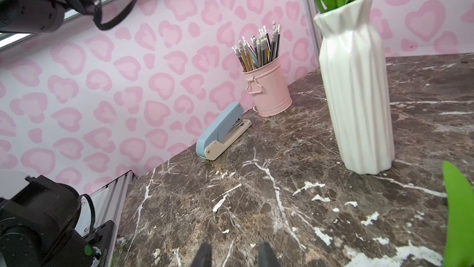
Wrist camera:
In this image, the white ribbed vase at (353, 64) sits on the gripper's right.
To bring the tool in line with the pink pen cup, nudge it right.
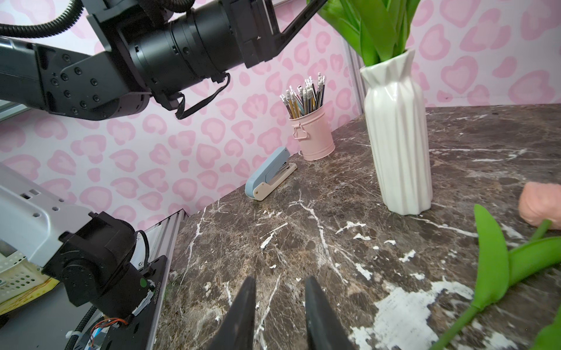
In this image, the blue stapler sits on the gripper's left.
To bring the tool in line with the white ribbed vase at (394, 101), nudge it right.
